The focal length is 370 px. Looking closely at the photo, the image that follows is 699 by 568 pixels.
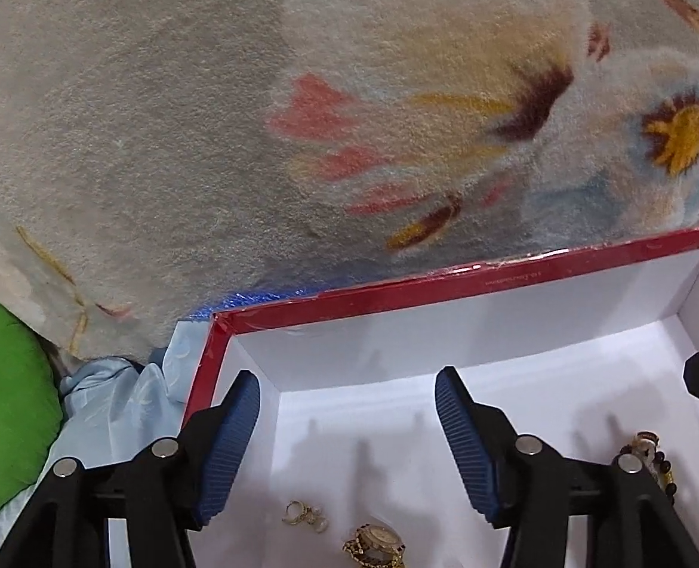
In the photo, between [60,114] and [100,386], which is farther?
[100,386]

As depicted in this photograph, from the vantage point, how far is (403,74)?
0.15 meters

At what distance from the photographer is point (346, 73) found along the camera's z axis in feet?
0.50

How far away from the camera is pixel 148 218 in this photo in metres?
0.21

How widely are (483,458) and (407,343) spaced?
0.447 feet

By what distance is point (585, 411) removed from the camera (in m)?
0.19

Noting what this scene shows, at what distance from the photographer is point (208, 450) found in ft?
0.25

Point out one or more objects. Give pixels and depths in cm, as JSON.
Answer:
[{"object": "red-rimmed white box", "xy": [464, 284], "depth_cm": 18.0}, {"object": "grey floral fleece blanket", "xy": [285, 99], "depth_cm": 16.3}, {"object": "gold watch", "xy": [378, 547], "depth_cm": 15.4}]

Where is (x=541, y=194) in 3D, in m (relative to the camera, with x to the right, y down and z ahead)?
(0.124, -0.057, 0.209)

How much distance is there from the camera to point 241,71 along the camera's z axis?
0.491ft

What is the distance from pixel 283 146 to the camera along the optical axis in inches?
7.25

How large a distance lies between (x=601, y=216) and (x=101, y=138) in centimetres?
33.3

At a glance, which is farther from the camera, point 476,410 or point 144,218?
point 144,218

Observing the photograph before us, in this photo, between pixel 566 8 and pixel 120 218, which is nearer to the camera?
pixel 566 8

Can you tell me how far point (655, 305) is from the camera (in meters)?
0.19

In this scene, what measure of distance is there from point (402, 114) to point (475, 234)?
101 millimetres

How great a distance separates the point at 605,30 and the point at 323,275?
24.4 centimetres

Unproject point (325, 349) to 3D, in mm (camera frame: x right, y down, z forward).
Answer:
(-14, 39, 214)
